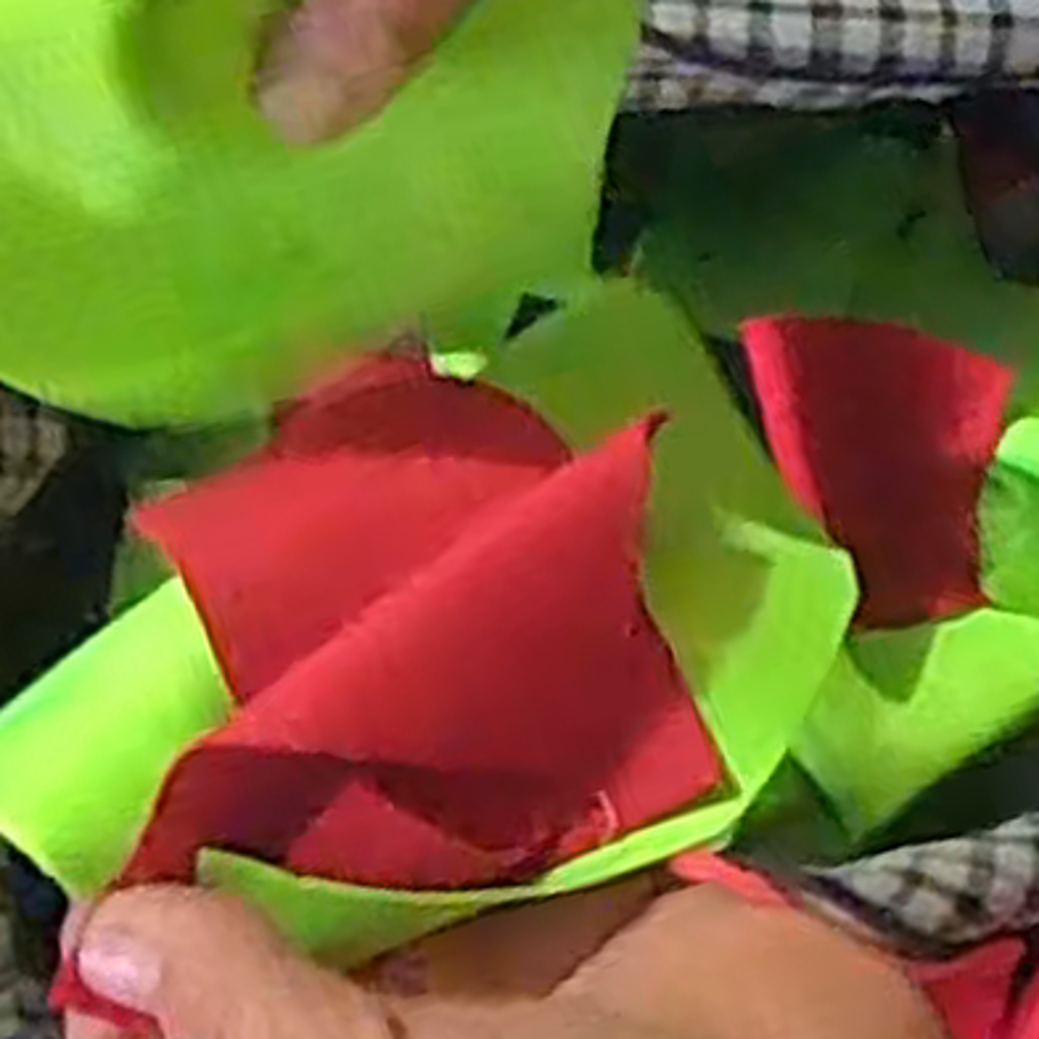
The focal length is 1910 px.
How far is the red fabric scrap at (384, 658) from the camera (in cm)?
27.7
